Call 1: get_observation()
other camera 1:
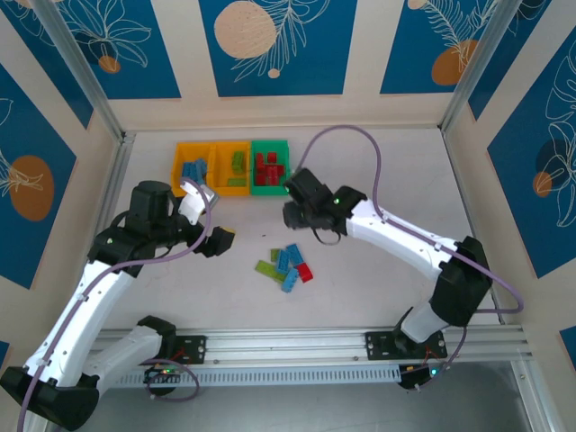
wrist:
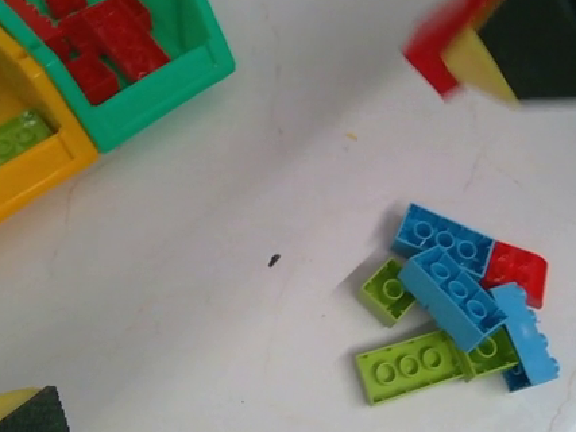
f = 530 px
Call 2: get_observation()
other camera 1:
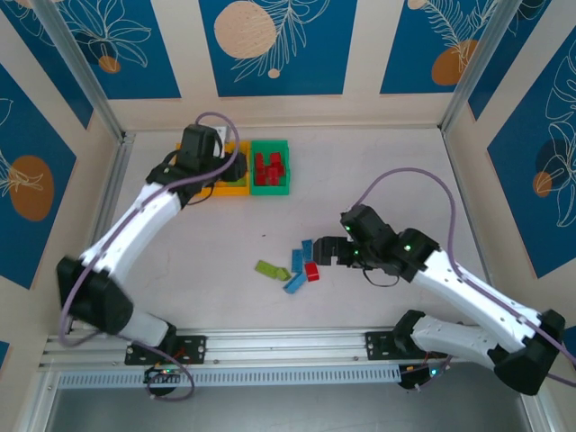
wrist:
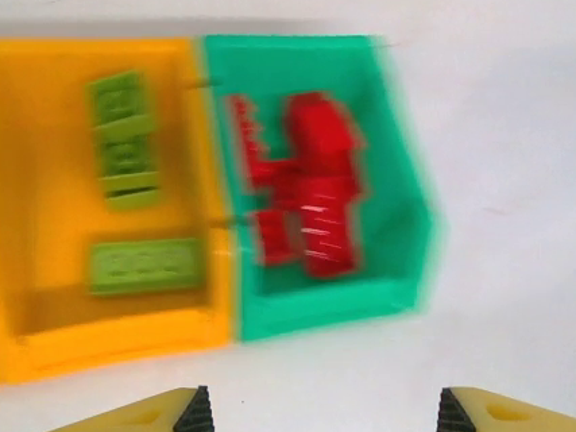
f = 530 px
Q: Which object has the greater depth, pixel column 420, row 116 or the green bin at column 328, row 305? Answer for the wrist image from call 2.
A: Pixel column 420, row 116.
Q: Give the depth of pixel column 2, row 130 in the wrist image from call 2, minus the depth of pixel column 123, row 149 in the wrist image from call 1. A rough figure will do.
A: -107 millimetres.
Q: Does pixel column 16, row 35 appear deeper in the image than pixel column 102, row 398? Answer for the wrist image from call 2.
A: Yes.
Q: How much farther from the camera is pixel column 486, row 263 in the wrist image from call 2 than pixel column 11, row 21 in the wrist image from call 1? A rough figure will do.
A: 55 millimetres.
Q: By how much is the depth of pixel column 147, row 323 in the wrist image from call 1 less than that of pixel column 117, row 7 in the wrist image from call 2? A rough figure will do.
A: 72 millimetres.
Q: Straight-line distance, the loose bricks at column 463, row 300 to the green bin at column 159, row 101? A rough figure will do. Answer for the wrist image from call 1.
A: 246 millimetres.
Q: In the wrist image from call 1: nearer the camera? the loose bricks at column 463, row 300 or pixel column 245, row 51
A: The loose bricks at column 463, row 300.
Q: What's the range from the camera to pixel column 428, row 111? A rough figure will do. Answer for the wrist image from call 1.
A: 431 millimetres.
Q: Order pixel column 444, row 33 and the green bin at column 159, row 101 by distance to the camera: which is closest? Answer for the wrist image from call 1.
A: Pixel column 444, row 33.
